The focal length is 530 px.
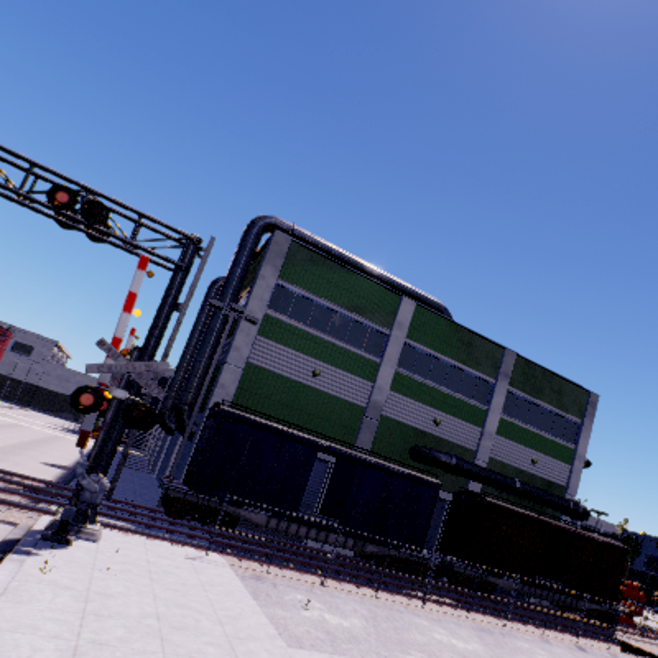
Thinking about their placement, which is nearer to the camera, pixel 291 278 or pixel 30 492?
pixel 30 492

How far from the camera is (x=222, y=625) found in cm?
1015

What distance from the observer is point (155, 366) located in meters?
14.8

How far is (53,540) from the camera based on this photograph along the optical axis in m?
13.1

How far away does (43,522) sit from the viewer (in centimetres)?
1487

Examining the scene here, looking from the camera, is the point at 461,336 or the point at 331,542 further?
the point at 461,336

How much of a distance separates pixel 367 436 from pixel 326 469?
2913mm

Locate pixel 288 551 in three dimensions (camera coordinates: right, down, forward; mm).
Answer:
(-1653, 9613, 21814)

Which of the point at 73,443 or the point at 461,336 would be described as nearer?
the point at 461,336

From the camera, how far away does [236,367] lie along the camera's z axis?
2712 centimetres

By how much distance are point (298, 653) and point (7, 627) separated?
16.0 feet

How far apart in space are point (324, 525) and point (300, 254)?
47.6ft

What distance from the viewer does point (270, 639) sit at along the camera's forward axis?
10094 millimetres

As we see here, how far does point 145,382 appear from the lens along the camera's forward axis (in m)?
14.6

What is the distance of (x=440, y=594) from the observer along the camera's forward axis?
21.8 metres

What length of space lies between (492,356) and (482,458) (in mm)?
6577

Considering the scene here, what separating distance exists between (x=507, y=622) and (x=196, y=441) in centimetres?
1643

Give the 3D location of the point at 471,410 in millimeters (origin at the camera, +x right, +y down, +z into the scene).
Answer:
(9010, 5195, 31708)

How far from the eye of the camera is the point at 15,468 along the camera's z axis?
25817 mm

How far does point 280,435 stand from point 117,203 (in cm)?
1071

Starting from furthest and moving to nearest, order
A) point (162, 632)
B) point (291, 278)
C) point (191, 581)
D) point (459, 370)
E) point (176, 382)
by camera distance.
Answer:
point (176, 382), point (459, 370), point (291, 278), point (191, 581), point (162, 632)

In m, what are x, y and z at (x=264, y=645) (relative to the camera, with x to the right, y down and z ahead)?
(-1.23, 6.11, 9.61)

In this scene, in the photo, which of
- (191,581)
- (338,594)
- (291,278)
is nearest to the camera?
(191,581)
